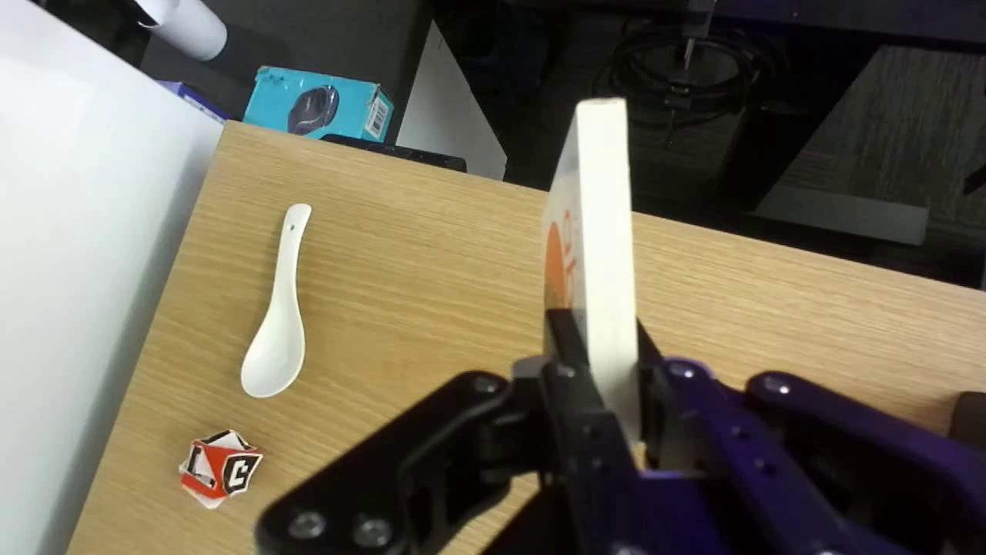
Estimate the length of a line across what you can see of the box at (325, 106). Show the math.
Real span ≈ 16.1 cm
Edge pixels: (252, 94), (390, 118)
Apparent span = sqrt((390 - 252)^2 + (118 - 94)^2) = 140 px
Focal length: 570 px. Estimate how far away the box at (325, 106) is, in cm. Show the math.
Distance = focal length * real span / apparent span = 570 * 16.1 / 140 = 65.5 cm
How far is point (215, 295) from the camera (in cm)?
41.0
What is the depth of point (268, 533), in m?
0.080
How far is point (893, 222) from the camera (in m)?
0.997
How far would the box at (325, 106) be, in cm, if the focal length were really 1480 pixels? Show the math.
Distance = focal length * real span / apparent span = 1480 * 16.1 / 140 = 170.2 cm
